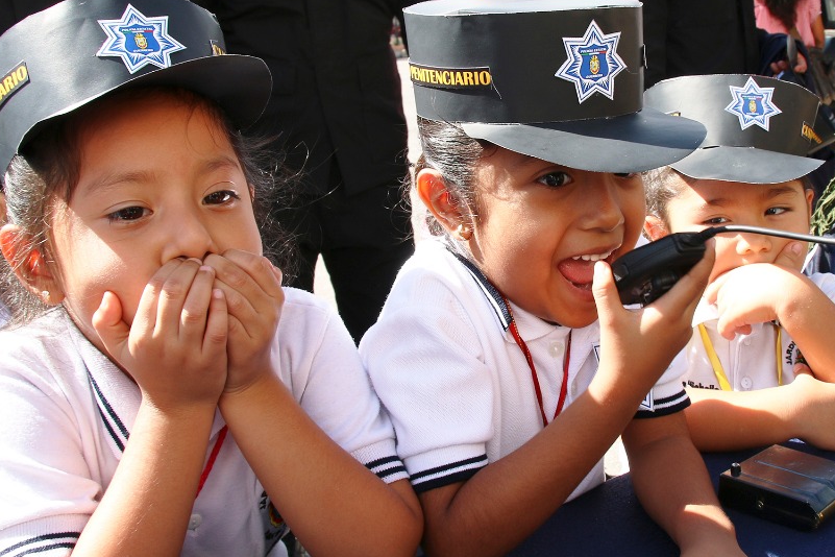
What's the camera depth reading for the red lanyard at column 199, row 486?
It's about 37.3 inches away.
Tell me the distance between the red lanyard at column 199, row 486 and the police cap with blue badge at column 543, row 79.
15.2 inches or so.
